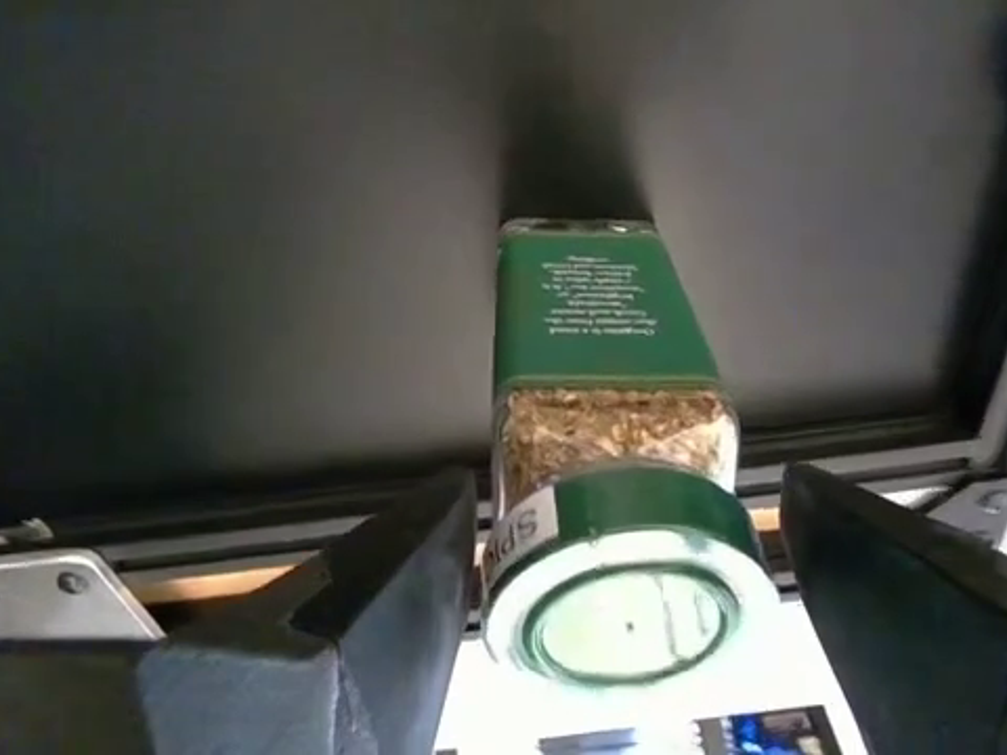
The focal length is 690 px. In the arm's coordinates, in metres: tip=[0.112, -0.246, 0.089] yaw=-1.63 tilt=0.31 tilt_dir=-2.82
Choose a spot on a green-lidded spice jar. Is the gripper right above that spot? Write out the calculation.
Green-lidded spice jar: at (605, 359)
Where the gripper would land: (637, 497)
Offset right in the picture: about -0.002 m
Offset up in the picture: about 0.012 m
Picture right, in the arm's axes = (cos(yaw), sin(yaw)) = (cos(-1.63), sin(-1.63)) = (-0.059, -0.998)
Picture up, in the arm's axes = (-sin(yaw), cos(yaw)) = (0.998, -0.059)
Move = offset right * picture right + offset up * picture up = -0.002 * (-0.059, -0.998) + 0.012 * (0.998, -0.059) = (0.012, 0.001) m
Goal = tip + move = (0.112, -0.246) + (0.012, 0.001) = (0.124, -0.245) m
Length of the move = sqrt(0.012^2 + 0.001^2) = 0.012 m
Lined up (within 0.02 m)? 0.012 < 0.02, so yes
